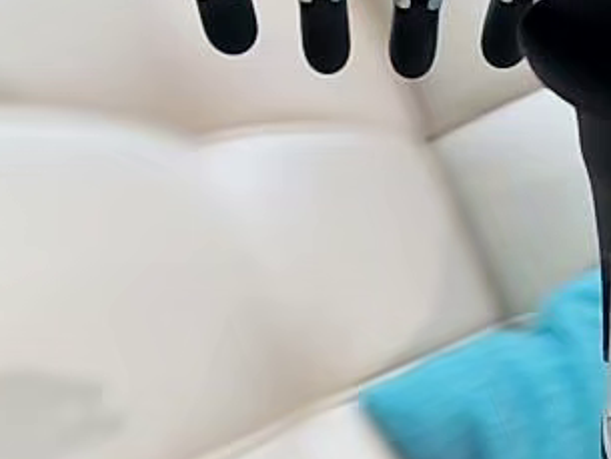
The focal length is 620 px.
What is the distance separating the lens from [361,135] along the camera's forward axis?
541 mm

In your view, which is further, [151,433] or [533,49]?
[151,433]

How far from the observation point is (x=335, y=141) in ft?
1.66

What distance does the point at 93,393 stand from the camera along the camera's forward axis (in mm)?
294

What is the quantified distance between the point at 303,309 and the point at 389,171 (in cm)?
19.5

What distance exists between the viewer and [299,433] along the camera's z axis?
36.5 cm

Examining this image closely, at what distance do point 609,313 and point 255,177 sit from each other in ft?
1.17

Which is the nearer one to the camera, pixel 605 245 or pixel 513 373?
pixel 605 245

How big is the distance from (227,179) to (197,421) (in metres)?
0.15

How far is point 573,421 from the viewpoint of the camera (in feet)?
1.13

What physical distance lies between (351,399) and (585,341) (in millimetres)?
150

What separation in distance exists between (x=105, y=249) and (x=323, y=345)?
154mm

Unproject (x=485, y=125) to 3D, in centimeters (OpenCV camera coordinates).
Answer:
(17.1, -9.9, 57.4)

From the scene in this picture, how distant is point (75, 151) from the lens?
1.100 feet

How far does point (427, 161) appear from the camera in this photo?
59.0cm

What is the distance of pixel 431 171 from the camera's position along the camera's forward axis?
1.929 ft

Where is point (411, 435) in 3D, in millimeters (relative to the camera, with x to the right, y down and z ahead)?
(63, 121, 371)

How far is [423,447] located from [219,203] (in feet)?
0.63

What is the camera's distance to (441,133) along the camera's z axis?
1.937 ft

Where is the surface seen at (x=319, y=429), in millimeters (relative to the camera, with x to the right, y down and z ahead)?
(9, 117, 377)
